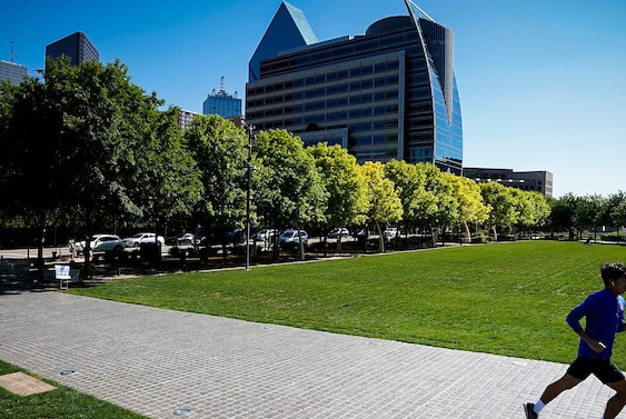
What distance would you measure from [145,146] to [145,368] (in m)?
15.9

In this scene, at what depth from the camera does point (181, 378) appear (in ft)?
27.3

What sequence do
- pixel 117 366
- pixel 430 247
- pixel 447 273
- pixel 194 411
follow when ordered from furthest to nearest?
pixel 430 247
pixel 447 273
pixel 117 366
pixel 194 411

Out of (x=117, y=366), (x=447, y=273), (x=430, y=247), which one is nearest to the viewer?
(x=117, y=366)

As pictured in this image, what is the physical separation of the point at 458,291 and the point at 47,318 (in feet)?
46.3

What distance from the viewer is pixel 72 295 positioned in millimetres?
19072

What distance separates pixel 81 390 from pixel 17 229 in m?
51.2

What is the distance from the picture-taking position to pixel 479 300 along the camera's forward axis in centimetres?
1674

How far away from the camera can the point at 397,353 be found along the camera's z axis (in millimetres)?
9828

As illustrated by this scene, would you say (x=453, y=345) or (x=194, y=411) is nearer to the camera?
(x=194, y=411)

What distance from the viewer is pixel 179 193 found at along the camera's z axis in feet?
83.0

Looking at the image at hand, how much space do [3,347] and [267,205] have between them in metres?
23.2

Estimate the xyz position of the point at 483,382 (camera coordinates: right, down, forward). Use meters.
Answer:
(2.82, 2.87, 7.84)

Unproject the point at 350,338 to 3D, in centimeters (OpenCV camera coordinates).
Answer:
(90, 304, 1138)

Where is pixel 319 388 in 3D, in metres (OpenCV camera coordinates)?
(0.12, 2.86, 7.71)

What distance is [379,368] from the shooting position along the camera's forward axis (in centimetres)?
880

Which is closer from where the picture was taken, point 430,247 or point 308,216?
point 308,216

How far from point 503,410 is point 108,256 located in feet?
95.6

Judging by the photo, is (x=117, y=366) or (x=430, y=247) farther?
(x=430, y=247)

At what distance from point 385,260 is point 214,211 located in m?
13.9

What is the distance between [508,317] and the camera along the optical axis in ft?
44.4

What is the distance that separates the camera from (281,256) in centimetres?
4089

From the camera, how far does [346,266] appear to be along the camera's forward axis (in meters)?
31.0
